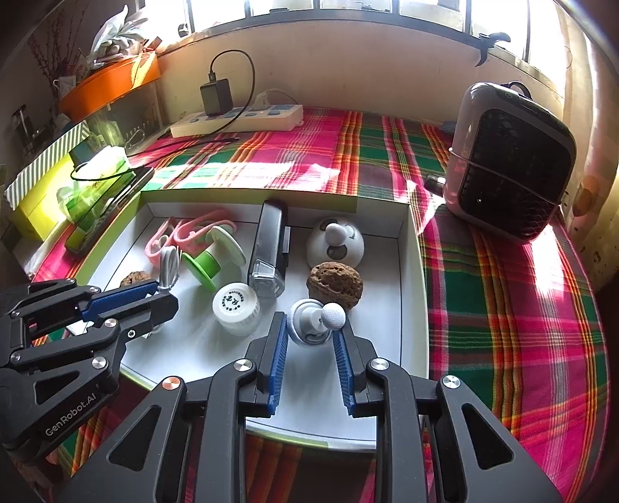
A string stretched from the point at (177, 175) to the point at (404, 239) would measure 276 mm.
Taking depth into account, the point at (151, 179) and the point at (291, 390) are 316 mm apart.
Relative to the camera, the point at (404, 239) sits at a depth of 154 mm.
Depth-wise, of the point at (291, 390) and the point at (389, 86), the nearer is the point at (291, 390).
Between the point at (286, 334) and the point at (151, 179), the more distant from the lens is the point at (151, 179).
The point at (357, 75) appears at a camera distance of 334 mm.
